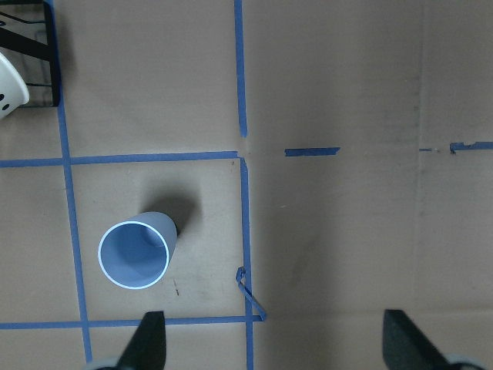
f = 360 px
the cup located at x=135, y=250 from gripper fingertips (centimetres) = 34.9
